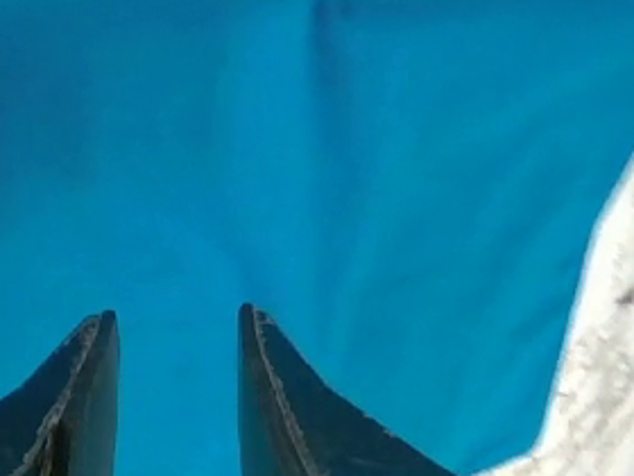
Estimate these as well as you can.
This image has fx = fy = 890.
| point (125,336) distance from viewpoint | 19 centimeters |
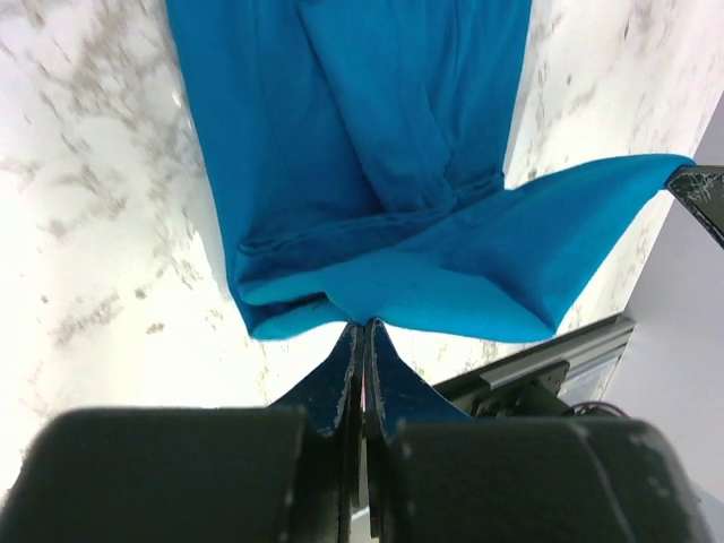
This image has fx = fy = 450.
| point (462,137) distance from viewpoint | 33 centimeters |
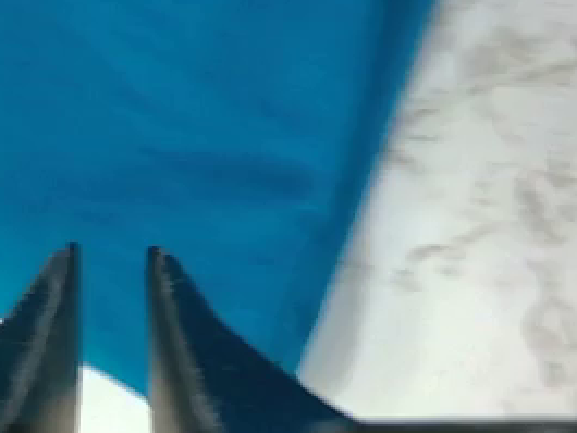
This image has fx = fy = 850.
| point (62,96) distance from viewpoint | 22 centimeters |
